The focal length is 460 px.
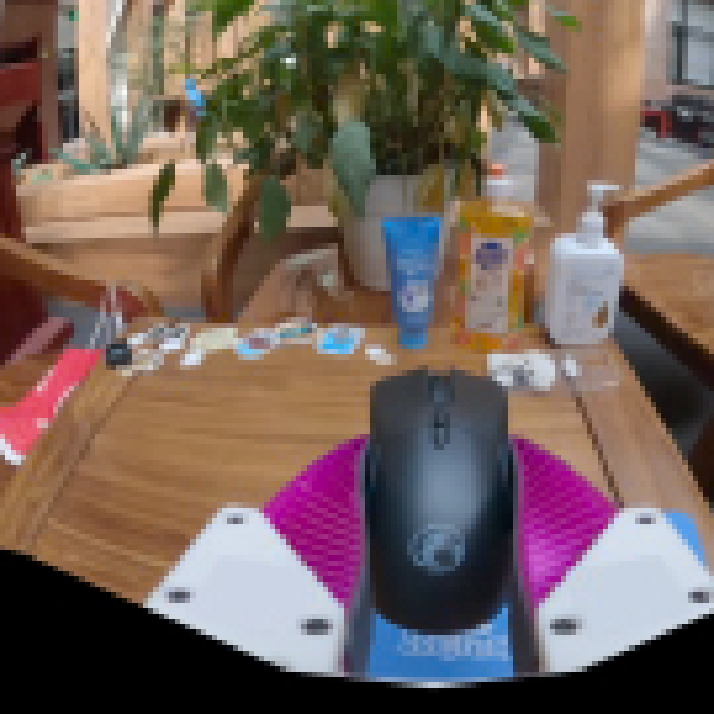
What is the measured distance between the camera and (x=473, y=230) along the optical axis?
461 millimetres

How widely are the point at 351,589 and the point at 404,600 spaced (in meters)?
0.045

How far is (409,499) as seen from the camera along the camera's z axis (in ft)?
0.419

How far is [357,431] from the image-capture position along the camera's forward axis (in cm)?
44.7

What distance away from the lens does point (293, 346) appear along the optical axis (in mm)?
572

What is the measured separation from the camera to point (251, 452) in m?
0.431

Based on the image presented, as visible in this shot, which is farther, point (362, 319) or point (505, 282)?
point (362, 319)

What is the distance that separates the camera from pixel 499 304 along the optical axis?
0.498 meters

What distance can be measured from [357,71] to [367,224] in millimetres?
313

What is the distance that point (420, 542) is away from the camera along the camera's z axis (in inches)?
4.80

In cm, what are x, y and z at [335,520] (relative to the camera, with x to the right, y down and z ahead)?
(-0.6, 4.2, 11.2)

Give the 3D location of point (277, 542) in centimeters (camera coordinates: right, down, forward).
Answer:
(-2.0, 4.4, 10.1)

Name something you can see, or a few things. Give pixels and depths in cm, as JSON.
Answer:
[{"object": "white pump bottle", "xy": [584, 272], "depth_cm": 46.6}, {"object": "wooden table", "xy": [203, 457], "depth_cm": 42.5}, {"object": "orange bottle", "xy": [494, 261], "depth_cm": 47.1}, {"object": "black computer mouse", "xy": [441, 499], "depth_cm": 12.6}, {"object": "large potted plant", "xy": [372, 50], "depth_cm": 75.5}, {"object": "blue label", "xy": [436, 653], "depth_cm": 25.5}]

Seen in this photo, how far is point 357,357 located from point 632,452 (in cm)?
32.1

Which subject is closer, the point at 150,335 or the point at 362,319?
the point at 150,335

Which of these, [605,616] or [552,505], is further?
[552,505]

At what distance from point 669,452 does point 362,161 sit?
0.608 m

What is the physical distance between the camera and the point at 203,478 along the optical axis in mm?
403
